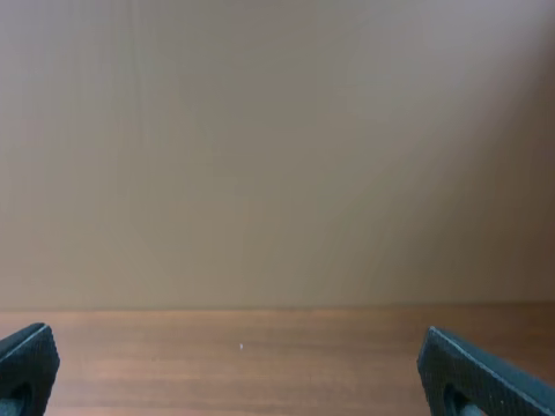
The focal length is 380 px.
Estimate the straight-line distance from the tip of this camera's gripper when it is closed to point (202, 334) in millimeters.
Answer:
555

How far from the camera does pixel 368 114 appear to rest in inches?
22.68

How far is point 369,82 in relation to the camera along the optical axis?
56.1 centimetres

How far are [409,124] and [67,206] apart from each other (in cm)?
57.4

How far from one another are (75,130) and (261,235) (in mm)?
350

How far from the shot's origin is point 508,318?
25.45 inches

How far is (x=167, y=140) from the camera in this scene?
0.582 meters

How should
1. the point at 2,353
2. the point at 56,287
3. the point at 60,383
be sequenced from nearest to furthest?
the point at 2,353 → the point at 60,383 → the point at 56,287

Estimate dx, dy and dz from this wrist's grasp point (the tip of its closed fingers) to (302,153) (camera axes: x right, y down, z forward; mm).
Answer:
(47, -120, 499)

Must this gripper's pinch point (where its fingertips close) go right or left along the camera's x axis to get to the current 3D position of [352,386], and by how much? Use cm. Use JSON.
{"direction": "right", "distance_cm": 10.6}

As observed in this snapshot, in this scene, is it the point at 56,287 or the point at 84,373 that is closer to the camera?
the point at 84,373

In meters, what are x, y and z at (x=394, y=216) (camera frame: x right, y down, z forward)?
(0.188, 0.014, 0.631)

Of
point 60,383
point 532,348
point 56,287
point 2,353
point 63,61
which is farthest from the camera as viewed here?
point 56,287

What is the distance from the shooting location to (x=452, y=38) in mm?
544

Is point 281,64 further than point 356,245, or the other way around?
point 356,245

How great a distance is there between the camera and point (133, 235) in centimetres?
63.5

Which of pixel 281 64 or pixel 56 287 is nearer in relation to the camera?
pixel 281 64

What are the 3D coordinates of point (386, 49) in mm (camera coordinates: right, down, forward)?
(153, -225, 546)

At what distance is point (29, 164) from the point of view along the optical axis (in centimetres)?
59.0

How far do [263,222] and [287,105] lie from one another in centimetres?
19.2

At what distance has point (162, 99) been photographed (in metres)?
0.562

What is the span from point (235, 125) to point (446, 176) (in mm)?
339

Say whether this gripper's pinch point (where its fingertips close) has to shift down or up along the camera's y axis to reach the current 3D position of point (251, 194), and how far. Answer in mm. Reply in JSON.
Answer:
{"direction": "up", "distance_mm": 56}

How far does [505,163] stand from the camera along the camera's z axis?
607 millimetres

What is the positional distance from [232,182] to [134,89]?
0.209 metres

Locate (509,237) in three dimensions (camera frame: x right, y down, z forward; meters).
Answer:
(0.375, 0.048, 0.649)

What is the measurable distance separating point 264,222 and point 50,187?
0.371 metres
